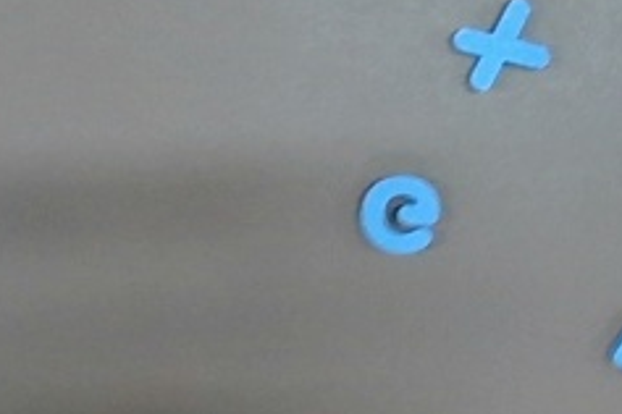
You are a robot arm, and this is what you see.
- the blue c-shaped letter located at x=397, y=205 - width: 3.3 centimeters
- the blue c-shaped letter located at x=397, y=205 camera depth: 42.1 centimeters
